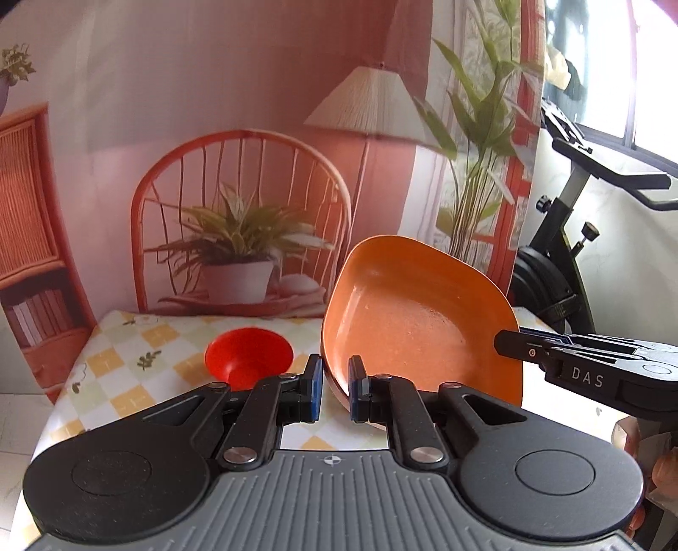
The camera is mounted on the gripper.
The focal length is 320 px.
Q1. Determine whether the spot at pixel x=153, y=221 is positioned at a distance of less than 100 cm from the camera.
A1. Yep.

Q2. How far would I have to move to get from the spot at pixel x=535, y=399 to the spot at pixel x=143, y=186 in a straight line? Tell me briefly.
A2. approx 73 cm

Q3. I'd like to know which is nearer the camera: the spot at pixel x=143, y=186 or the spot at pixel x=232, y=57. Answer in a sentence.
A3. It's the spot at pixel x=232, y=57.

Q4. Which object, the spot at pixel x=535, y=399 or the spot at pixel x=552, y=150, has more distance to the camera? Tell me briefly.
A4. The spot at pixel x=552, y=150, I'd say.

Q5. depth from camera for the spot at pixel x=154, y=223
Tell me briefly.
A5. 47 cm from the camera.

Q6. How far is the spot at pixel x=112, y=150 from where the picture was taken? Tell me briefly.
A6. Approximately 37 cm.

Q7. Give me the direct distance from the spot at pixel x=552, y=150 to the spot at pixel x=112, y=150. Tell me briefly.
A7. About 133 cm, straight-line.

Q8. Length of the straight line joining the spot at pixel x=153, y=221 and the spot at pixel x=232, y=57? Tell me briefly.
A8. About 30 cm, straight-line.

